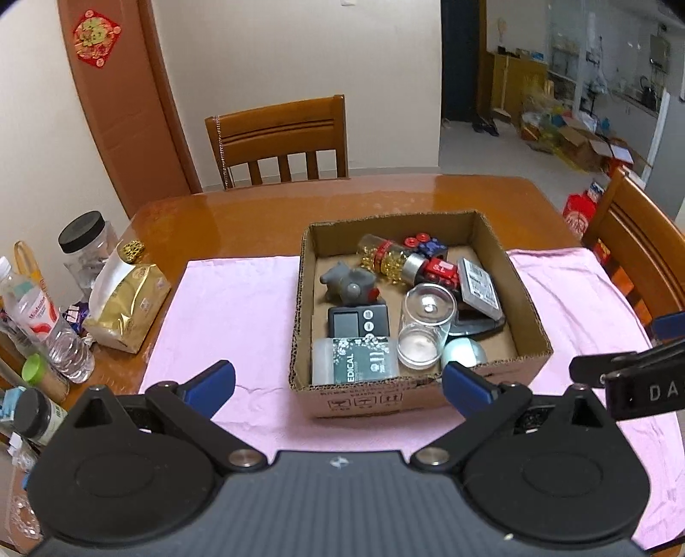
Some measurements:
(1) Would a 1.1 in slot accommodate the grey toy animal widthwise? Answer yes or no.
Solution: no
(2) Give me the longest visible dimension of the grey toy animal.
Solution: approx. 2.9 in
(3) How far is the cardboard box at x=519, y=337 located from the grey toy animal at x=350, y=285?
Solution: approx. 8.0 in
